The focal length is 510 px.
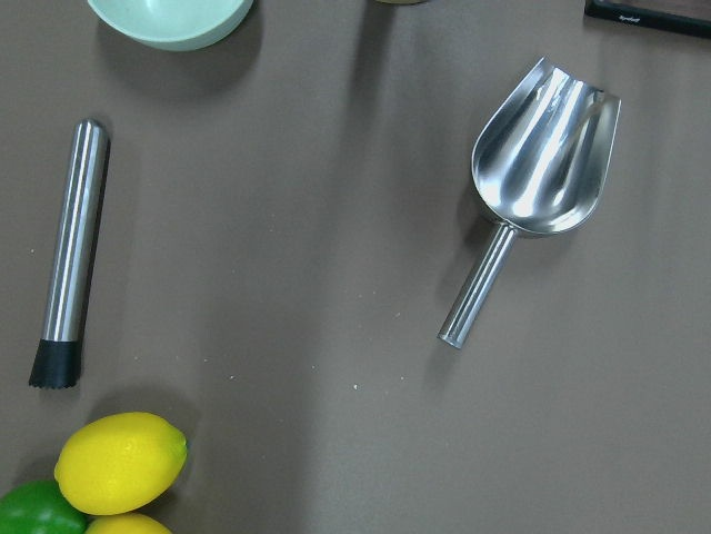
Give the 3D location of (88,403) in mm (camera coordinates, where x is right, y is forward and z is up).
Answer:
(-211, 404, -108)

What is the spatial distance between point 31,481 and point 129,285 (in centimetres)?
17.1

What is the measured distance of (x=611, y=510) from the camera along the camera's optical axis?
1.294 ft

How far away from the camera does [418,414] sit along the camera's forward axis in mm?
400

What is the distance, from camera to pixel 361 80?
16.36 inches

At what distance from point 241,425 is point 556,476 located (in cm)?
24.7

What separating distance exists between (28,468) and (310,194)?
309 millimetres

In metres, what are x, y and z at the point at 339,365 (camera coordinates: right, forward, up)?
(-0.014, 0.403, -0.078)

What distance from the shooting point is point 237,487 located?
0.40m

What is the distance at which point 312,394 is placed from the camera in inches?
15.82

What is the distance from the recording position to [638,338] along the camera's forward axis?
40.1 centimetres

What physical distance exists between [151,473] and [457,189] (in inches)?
12.02

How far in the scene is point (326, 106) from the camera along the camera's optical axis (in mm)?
415

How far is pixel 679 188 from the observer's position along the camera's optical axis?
407mm

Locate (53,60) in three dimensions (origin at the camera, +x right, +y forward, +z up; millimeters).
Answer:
(-248, 420, 168)

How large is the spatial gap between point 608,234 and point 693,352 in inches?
4.44

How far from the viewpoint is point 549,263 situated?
40.5 cm

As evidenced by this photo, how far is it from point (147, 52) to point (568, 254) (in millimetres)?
376
